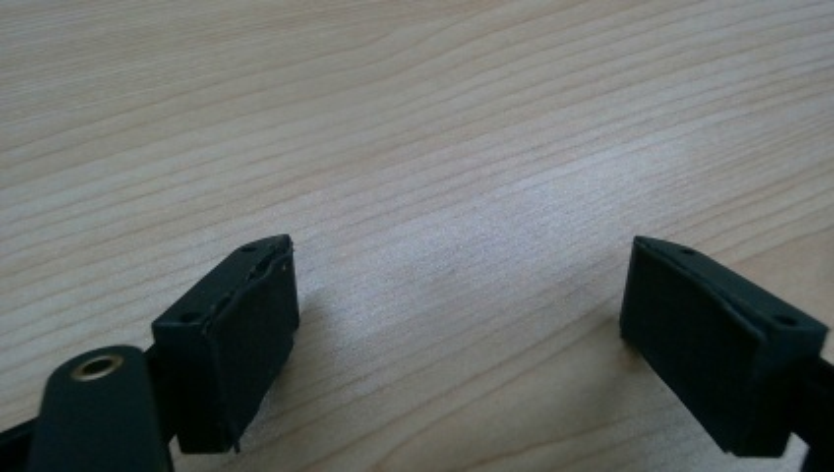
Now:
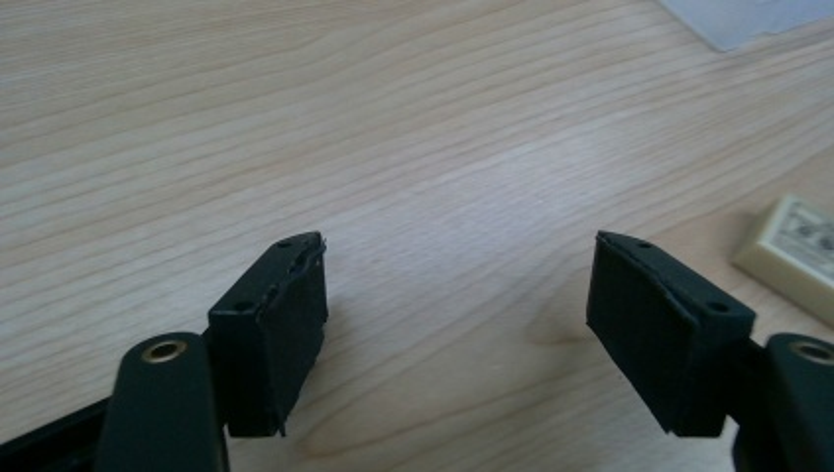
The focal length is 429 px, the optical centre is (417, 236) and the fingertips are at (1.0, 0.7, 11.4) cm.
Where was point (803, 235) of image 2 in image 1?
out of view
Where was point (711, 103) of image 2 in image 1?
[820, 105]
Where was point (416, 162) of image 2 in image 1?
[491, 166]
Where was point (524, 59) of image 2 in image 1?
[604, 58]
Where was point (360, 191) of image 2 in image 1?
[433, 197]
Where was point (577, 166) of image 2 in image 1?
[667, 174]
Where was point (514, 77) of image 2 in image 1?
[594, 77]
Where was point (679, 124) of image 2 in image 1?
[783, 129]
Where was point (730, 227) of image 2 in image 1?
out of view
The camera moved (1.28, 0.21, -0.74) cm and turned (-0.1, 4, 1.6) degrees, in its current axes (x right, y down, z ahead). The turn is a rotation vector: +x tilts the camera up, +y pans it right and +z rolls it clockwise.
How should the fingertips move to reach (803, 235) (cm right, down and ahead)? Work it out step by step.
In image 1: out of view, so can't triangulate
Depth ≈ 11.2 cm
Right of the camera = (x - centre x) × depth / focal length = (803 - 417) × 11.2 / 429 = 10.1 cm
Down from the camera = (y - centre y) × depth / focal length = (235 - 236) × 11.2 / 429 = 0.0 cm
Offset = (right, down, depth) - fingertips = (10.1, 0.0, 11.2) - (1.0, 0.7, 11.4) = (9.1, -0.7, -0.2) cm
Between the fingers? no
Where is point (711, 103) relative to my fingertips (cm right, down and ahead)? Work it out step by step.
In image 1: (820, 105)
Lens distortion: small
Without the rotation = (820, 105) rotated by (0.1, -4, -1.6) degrees = (764, 102)
Disparity in x = 764 - 711 = 53 px
Pixels from centre = 764 - 417 = 347 px
Depth = (focal length × move right - pixels from centre × move ahead) / disparity = (429 × 1.28 - 347 × (-0.74)) / 53 = (549.12 - (-256.78)) / 53 = 805.9 / 53 = 15.2 cm
Right of the camera = (x - centre x) × depth / focal length = (711 - 417) × 15.2 / 429 = 10.4 cm
Down from the camera = (y - centre y) × depth / focal length = (103 - 236) × 15.2 / 429 = -4.7 cm
Offset = (right, down, depth) - fingertips = (10.4, -4.7, 15.2) - (1.0, 0.7, 11.4) = (9.4, -5.4, 3.8) cm
Between the fingers? no
